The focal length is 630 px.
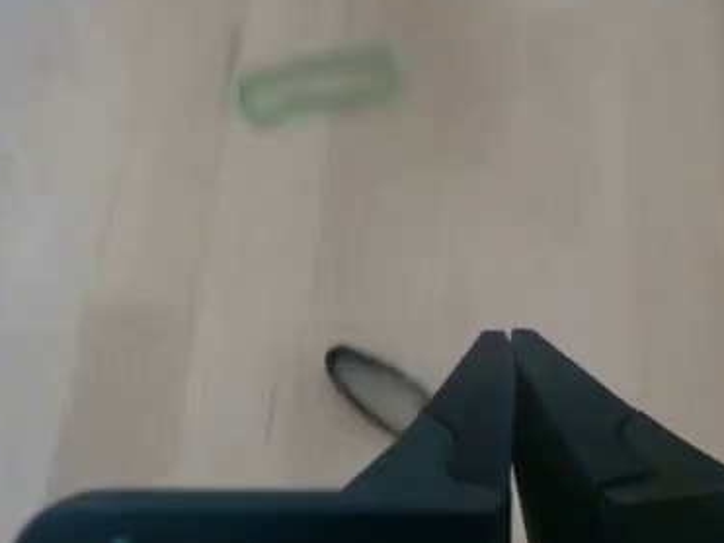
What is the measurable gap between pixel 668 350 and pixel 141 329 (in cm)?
22.5

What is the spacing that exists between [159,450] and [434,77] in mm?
208

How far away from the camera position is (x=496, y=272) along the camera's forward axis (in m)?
0.277

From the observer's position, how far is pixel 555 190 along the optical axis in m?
0.289

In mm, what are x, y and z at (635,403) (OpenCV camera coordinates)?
(115, 55, 257)

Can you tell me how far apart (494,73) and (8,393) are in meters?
0.258

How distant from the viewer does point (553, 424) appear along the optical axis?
7.0cm

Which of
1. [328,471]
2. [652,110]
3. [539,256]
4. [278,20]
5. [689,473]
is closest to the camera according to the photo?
[689,473]

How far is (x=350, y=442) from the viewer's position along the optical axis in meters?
0.258

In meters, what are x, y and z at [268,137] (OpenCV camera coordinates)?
(-0.043, -0.063, 0.303)

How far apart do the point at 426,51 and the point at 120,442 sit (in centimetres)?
22.5

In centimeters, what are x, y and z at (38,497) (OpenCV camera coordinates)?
(-12.3, 8.7, 25.8)

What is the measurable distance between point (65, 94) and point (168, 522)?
0.322 metres

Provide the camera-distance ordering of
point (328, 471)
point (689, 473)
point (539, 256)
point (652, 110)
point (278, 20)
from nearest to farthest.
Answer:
1. point (689, 473)
2. point (328, 471)
3. point (539, 256)
4. point (652, 110)
5. point (278, 20)

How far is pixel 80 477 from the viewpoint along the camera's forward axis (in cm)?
26.0

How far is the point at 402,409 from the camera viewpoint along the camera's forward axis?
10.03 inches

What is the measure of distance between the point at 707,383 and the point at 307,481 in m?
0.172

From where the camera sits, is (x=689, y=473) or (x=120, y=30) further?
(x=120, y=30)

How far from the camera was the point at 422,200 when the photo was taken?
0.290 metres

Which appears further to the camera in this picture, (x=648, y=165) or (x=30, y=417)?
(x=648, y=165)

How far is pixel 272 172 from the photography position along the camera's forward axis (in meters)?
0.297

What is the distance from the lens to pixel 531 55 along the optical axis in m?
0.312

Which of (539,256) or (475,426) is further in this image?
(539,256)
